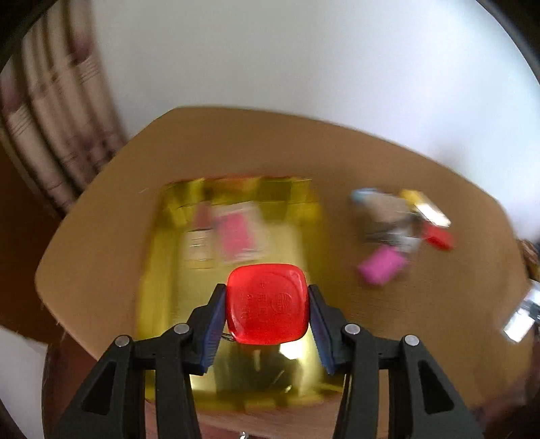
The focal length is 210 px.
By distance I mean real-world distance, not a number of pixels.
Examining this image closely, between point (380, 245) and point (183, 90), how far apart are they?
0.621 meters

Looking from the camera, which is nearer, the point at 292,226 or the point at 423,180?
the point at 292,226

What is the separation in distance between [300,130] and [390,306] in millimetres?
400

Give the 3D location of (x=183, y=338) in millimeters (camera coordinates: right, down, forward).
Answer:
(-35, 43, 70)

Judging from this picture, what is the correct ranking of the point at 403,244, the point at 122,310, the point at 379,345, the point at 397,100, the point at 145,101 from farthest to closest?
the point at 145,101 → the point at 397,100 → the point at 403,244 → the point at 122,310 → the point at 379,345

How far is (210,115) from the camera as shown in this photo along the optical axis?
0.455 meters

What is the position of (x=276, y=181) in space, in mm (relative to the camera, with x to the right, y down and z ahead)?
(10, -66, 255)

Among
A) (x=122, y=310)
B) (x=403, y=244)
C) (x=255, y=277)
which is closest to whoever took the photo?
(x=255, y=277)

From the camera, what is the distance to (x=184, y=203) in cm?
26.3

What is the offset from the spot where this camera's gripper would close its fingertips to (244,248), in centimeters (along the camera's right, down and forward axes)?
(-3.0, -1.6, 12.0)

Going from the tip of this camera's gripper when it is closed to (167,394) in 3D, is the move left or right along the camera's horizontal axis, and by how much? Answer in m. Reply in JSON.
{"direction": "left", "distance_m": 0.032}

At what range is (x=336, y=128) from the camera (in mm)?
445

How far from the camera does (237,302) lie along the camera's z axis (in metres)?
0.107

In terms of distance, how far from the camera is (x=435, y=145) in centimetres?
38.0

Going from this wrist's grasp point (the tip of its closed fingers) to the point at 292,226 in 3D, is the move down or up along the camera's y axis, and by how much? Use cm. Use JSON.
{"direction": "up", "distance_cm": 4.4}

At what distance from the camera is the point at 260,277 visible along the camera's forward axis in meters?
0.111

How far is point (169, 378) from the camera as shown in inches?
1.98

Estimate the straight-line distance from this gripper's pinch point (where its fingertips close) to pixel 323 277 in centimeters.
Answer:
13.2

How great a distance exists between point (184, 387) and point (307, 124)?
52.2 centimetres

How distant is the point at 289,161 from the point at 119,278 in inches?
13.49

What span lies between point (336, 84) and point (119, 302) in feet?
1.893

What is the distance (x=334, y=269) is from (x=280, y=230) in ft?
0.286

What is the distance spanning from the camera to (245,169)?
35.2 cm

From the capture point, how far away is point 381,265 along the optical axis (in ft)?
0.771

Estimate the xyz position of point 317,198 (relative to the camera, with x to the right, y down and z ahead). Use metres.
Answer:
(0.076, -0.055, 0.315)

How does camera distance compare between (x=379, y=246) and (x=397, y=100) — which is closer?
(x=379, y=246)
